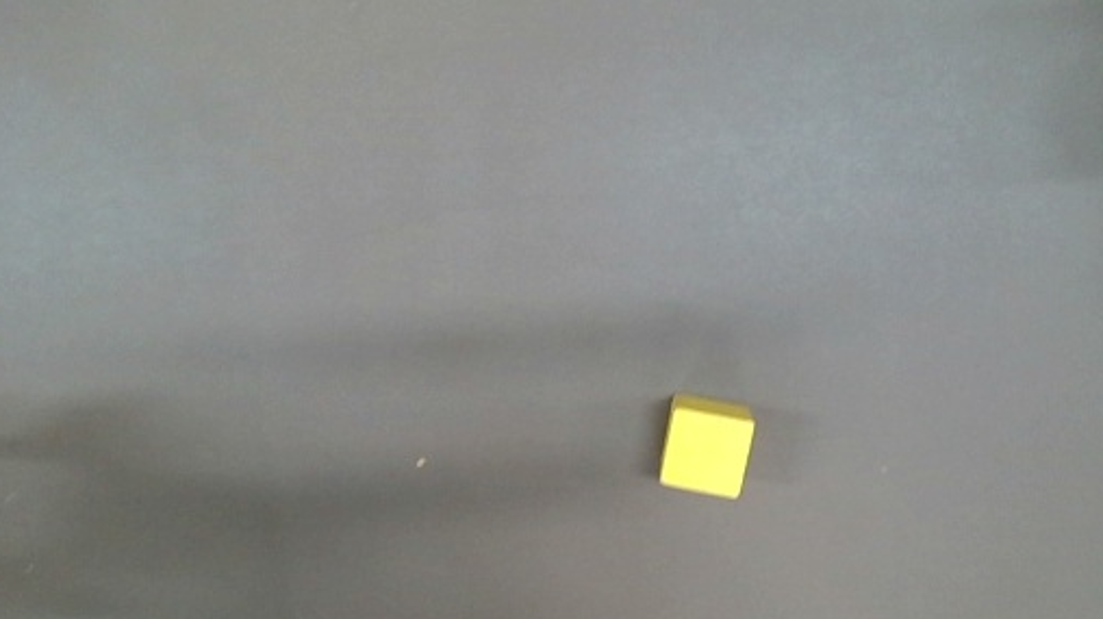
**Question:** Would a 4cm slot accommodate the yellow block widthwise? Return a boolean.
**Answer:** false

